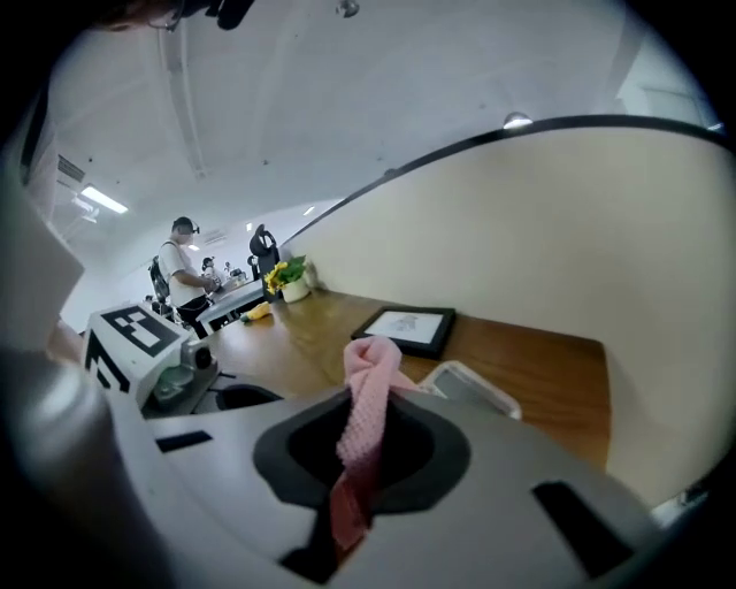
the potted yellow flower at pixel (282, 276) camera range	26.1 inches
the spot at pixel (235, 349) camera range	16.2 inches
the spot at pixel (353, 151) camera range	139.3 inches
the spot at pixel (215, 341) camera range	20.5 inches
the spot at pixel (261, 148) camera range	104.4 inches
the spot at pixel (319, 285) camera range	29.9 inches
